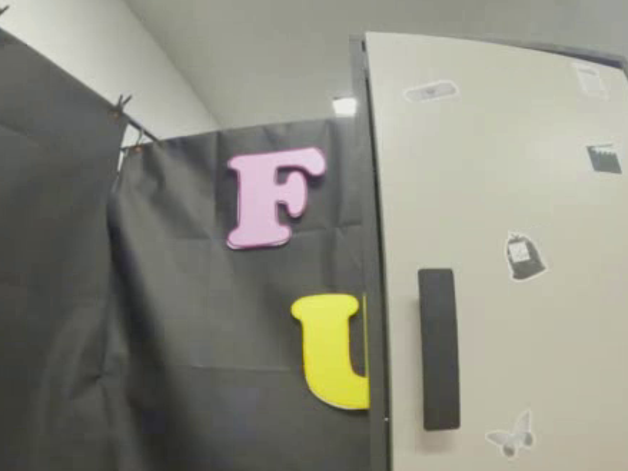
**How far does the camera sit from the pale cabinet door @ (540, 365)?**
Measured from the camera, the pale cabinet door @ (540, 365) is 39.6 cm away.

**From the camera, how far is the spot at (146, 458)?**
From where the picture was taken, the spot at (146, 458) is about 93.8 cm away.

**When you look at this photo, can you tell me which of the two, the spot at (67, 235) or the spot at (196, 228), is positioned farther away from the camera that took it?**
Between the spot at (67, 235) and the spot at (196, 228), the more distant from the lens is the spot at (196, 228).

